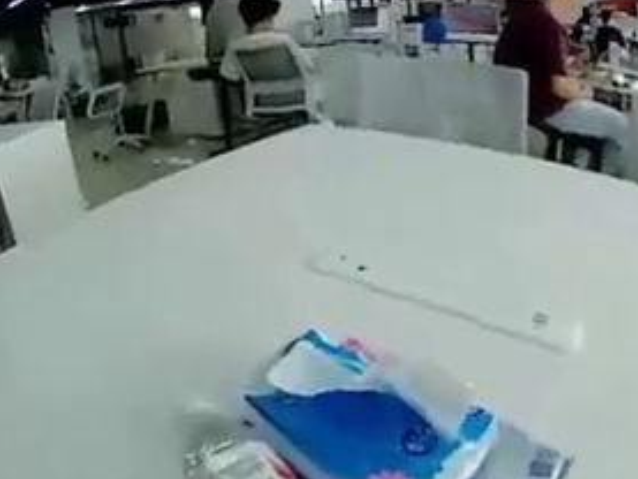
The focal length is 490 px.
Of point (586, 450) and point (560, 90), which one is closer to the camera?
point (586, 450)

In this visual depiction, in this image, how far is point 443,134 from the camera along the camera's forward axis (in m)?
1.24

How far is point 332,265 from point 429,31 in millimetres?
3119

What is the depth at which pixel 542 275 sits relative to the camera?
20.26 inches

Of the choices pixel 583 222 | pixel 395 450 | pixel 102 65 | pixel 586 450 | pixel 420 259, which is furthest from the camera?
pixel 102 65

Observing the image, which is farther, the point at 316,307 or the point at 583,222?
the point at 583,222

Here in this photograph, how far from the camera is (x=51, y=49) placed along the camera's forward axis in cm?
473.2

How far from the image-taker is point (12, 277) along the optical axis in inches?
22.70

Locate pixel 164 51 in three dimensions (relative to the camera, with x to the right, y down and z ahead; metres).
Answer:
(-1.711, -2.244, 5.196)

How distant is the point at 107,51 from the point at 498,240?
572.5cm

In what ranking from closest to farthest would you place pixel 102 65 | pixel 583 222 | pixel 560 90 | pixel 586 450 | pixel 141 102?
pixel 586 450, pixel 583 222, pixel 560 90, pixel 141 102, pixel 102 65

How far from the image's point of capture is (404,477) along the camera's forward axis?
0.802ft

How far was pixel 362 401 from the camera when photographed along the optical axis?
0.27 m

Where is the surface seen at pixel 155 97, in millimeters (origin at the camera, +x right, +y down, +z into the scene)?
(-1535, -1418, 4419)

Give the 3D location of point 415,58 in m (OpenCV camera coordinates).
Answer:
(0.268, -0.491, 1.239)

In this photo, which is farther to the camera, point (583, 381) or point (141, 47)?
point (141, 47)

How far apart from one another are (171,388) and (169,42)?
561.3 cm

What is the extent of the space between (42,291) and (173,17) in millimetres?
5416

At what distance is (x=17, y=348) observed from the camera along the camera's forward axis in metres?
0.43

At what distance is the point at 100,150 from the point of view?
164.56 inches

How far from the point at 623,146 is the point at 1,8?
6107mm

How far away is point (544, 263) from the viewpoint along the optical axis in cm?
54.1

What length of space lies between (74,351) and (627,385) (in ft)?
1.68
